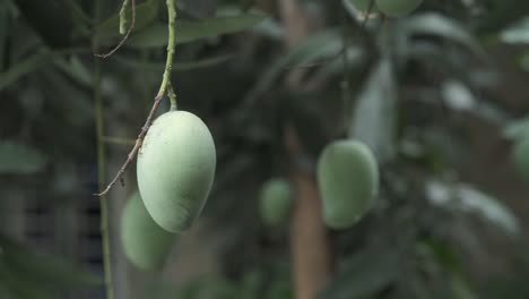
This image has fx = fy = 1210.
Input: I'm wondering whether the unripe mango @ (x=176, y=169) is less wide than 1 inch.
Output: nope
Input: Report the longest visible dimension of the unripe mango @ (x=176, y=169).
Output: 3.8 inches
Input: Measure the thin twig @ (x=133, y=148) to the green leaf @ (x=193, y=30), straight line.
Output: 8.5 inches
